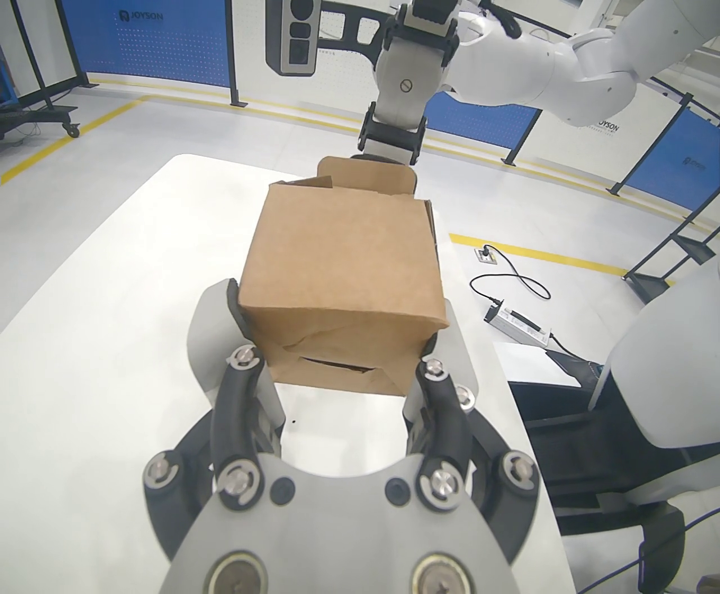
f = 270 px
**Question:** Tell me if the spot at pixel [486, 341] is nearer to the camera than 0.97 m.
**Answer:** Yes

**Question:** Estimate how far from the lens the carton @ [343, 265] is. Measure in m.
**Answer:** 0.103 m

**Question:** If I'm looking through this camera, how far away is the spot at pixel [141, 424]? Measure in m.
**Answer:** 0.236 m

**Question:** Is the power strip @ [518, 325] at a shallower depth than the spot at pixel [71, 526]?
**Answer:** No

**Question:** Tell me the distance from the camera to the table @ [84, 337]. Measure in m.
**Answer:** 0.274 m

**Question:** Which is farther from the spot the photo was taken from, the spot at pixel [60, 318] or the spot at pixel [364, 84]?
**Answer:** The spot at pixel [364, 84]

